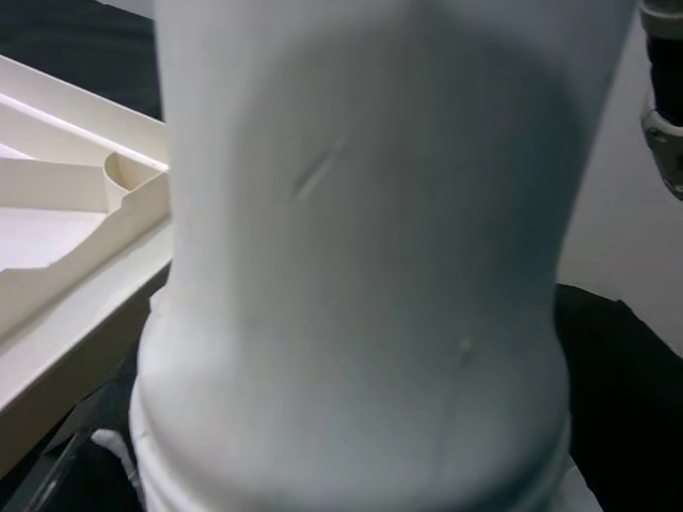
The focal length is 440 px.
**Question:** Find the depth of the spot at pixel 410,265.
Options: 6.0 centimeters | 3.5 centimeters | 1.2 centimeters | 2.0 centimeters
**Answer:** 6.0 centimeters

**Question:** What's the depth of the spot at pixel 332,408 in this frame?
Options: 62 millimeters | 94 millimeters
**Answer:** 62 millimeters

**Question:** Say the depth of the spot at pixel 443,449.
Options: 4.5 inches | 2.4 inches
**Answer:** 2.4 inches

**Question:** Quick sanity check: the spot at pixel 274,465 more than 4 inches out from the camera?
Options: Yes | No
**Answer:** No

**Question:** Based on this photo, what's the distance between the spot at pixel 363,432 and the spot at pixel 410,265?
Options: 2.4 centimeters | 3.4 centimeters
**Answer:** 2.4 centimeters

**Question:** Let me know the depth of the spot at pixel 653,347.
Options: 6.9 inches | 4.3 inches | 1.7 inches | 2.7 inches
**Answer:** 2.7 inches

